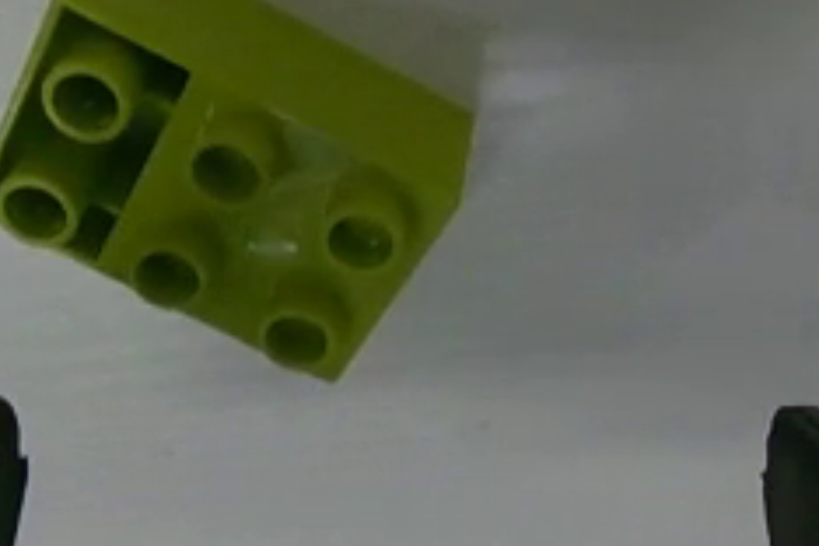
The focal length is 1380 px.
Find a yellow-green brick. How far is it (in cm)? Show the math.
Pixel: (194, 145)
Edge pixels: (29, 64), (423, 255)
Size in the image = sqrt((423 - 29)^2 + (255 - 64)^2) = 438 px
Physical size ≈ 4.7 cm
Depth = focal length * physical size / size in the image = 1380 * 4.7 / 438 = 14.8 cm
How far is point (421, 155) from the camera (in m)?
0.150
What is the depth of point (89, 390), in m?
0.195
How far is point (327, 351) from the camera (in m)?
0.157
